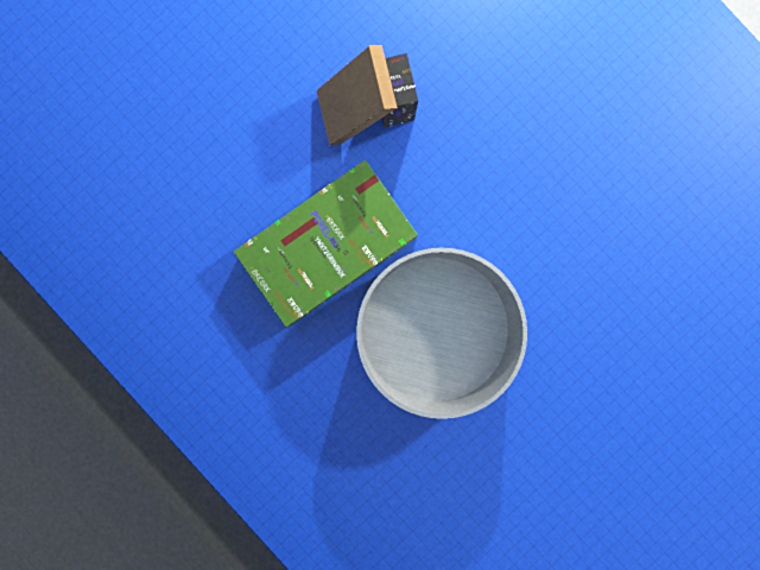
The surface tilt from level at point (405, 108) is 89°.
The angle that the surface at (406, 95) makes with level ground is 1°.
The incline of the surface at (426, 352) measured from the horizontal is 0°.
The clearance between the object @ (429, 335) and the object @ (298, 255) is 1.2cm.
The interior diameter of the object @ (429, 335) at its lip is 18.2cm.
